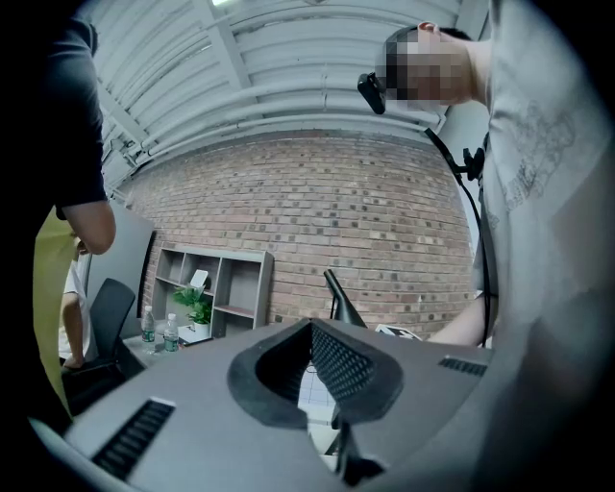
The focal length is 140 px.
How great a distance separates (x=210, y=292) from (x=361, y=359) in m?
0.897

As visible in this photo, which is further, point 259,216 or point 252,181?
point 252,181

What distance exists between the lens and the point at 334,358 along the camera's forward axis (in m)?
0.075

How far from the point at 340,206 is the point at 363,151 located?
58.3 cm

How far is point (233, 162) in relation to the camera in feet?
3.686

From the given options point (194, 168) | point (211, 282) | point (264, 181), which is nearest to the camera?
point (211, 282)

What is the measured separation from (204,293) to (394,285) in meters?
1.067

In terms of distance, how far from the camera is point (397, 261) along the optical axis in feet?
2.495

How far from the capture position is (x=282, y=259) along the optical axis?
0.834 m

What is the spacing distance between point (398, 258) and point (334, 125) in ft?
4.229

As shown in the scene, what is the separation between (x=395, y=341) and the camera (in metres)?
0.068

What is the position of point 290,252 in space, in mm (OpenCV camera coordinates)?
(-99, 36, 842)

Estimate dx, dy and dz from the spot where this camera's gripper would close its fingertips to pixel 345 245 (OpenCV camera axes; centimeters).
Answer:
(21.1, -5.7, 71.0)

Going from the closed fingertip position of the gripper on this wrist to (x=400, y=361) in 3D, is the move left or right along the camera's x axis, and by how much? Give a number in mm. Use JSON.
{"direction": "right", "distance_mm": 34}

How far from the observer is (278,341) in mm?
73

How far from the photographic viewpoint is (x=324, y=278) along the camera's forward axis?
0.783 meters

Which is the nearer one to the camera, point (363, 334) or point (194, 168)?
point (363, 334)

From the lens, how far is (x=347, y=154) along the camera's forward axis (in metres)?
1.010

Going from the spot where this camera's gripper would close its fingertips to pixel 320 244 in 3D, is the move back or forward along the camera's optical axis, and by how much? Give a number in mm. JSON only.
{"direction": "forward", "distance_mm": 726}

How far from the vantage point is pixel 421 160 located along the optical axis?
949mm

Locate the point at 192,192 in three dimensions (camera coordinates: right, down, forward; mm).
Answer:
(-1060, -496, 1090)

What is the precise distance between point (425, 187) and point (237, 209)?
140.1cm

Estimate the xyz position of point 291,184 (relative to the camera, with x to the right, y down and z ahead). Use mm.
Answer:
(-112, -442, 976)

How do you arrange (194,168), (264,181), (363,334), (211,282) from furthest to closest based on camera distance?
1. (194,168)
2. (264,181)
3. (211,282)
4. (363,334)

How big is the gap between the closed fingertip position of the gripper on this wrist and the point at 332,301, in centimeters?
69.1

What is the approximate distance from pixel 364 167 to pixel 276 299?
3.554 feet

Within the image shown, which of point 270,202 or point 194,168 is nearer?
point 270,202
